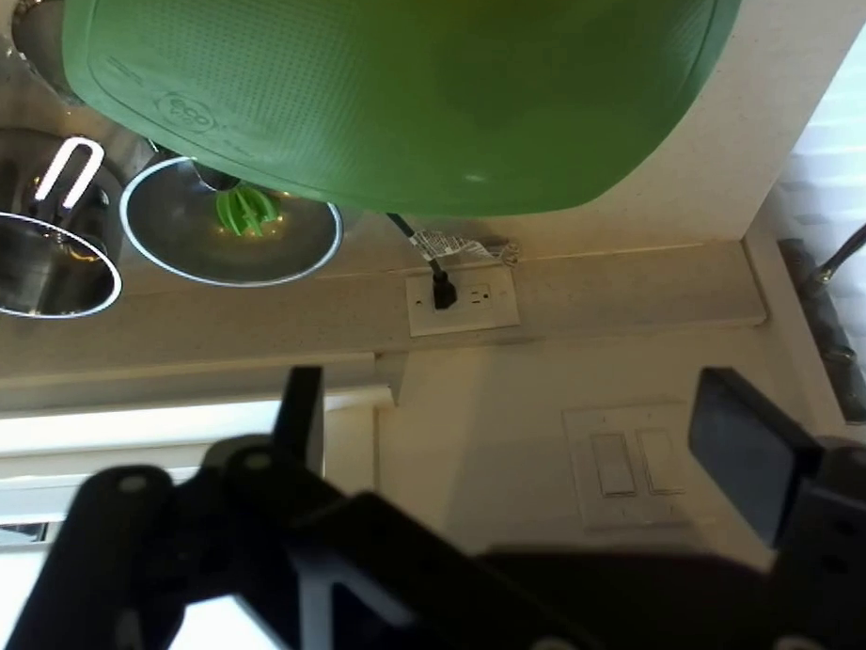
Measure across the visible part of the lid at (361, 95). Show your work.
Actual size ~ 26.2 cm
Opposite edges: (79, 95), (698, 95)
Apparent size = 698 - 79 = 619 px
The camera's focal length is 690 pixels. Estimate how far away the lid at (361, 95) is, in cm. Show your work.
Depth = focal length * actual size / apparent size = 690 * 26.2 / 619 = 29.2 cm
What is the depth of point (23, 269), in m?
0.674
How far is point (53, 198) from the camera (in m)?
0.588
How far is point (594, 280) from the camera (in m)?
0.778
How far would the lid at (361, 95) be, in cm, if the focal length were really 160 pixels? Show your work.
Depth = focal length * actual size / apparent size = 160 * 26.2 / 619 = 6.8 cm
